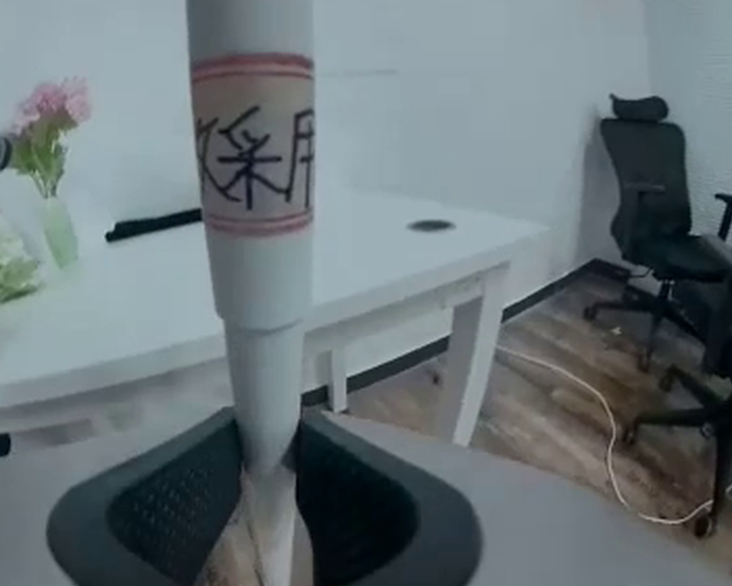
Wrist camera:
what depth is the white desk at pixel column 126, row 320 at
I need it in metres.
approximately 0.248 metres
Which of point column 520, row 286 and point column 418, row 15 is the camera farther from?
point column 520, row 286
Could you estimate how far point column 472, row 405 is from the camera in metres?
approximately 0.548 metres
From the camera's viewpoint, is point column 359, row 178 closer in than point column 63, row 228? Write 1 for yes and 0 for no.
0
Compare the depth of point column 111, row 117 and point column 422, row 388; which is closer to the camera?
point column 111, row 117
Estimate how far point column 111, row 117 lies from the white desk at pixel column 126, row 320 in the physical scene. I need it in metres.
approximately 0.605 metres
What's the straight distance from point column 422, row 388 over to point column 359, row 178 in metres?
approximately 0.831 metres
